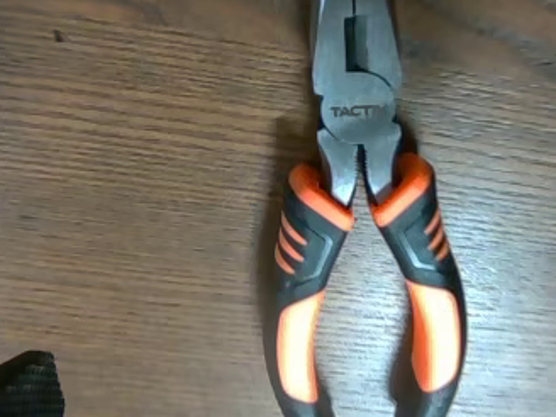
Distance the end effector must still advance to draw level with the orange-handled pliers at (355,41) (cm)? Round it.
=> 4 centimetres.
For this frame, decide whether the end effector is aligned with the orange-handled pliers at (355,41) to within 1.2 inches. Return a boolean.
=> False
